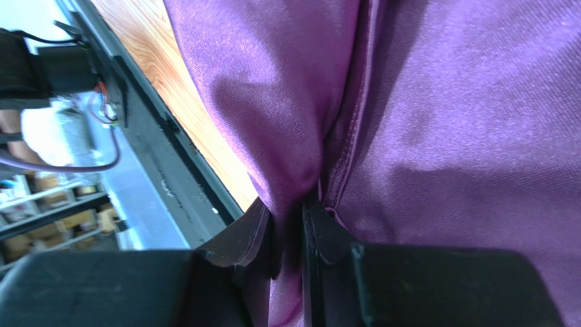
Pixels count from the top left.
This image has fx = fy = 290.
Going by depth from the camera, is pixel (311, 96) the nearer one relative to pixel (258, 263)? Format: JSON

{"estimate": false}

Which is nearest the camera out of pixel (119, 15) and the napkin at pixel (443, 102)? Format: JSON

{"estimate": "napkin at pixel (443, 102)"}

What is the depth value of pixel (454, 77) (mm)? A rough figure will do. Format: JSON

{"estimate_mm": 86}

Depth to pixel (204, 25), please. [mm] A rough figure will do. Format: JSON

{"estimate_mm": 100}

